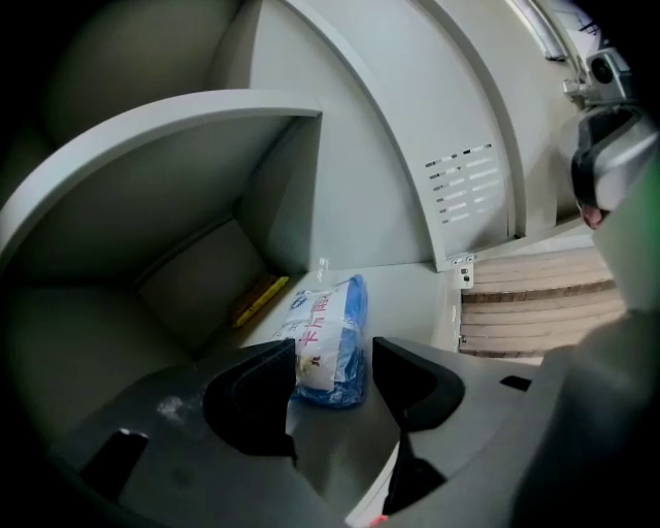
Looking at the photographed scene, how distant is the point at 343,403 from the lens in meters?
0.074

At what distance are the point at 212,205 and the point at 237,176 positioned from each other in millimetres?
80

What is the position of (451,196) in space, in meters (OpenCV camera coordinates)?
(0.104, -0.059, 0.111)

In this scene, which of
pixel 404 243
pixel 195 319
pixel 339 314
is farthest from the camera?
pixel 195 319

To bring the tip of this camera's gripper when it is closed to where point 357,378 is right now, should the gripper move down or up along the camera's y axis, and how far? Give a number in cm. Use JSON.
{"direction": "down", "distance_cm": 2.1}

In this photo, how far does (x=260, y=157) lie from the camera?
174 millimetres

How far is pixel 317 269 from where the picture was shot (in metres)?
0.288

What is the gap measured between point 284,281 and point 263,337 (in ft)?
0.419

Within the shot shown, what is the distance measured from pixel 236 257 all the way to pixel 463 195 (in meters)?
0.425

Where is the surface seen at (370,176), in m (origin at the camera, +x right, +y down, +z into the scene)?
(0.038, -0.086, 0.141)

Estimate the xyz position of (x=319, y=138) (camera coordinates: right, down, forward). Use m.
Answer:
(-0.014, -0.133, 0.139)

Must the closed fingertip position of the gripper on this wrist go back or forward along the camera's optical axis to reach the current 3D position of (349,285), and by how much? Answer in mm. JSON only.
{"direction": "forward", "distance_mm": 42}

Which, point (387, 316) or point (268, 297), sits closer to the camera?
point (387, 316)

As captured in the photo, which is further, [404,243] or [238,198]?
[238,198]

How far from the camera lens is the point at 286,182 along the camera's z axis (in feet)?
0.651

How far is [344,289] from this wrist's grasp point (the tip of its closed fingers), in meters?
0.048

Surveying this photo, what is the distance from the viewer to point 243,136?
0.106 meters

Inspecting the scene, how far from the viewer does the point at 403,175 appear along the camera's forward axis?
4.91 inches

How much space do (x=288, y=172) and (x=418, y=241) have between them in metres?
0.183

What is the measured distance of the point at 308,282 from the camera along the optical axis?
27.2 centimetres

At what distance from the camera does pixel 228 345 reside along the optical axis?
0.697ft

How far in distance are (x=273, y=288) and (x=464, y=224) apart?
302mm

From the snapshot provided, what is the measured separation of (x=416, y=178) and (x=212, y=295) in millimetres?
412

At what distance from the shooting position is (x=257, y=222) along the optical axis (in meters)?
0.301

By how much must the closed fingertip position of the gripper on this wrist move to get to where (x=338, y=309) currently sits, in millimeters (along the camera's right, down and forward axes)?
(-3, -15, 14)

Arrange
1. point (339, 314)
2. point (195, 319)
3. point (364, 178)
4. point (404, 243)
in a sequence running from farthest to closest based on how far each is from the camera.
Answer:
point (195, 319), point (404, 243), point (364, 178), point (339, 314)

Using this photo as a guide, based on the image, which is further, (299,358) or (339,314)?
(339,314)
